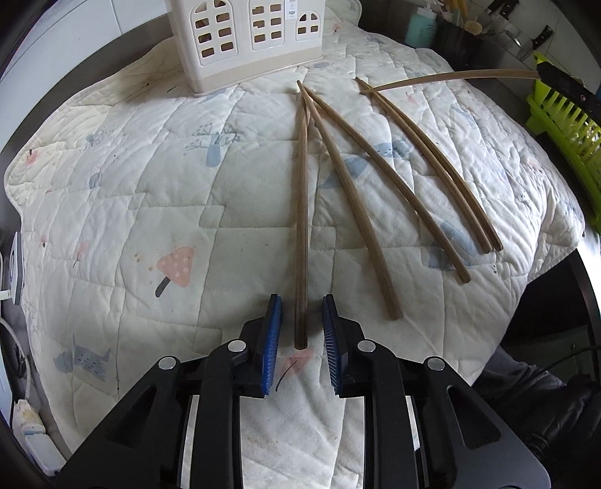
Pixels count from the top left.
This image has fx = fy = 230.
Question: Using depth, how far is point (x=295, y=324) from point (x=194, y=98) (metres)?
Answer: 0.261

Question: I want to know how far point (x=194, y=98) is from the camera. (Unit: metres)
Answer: 0.210

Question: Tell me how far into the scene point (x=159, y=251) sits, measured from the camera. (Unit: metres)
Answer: 0.134

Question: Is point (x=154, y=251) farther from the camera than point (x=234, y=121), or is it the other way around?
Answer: point (x=234, y=121)

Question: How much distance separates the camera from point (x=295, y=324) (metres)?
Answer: 0.119

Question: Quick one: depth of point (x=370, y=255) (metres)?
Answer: 0.137

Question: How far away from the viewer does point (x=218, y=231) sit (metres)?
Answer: 0.141

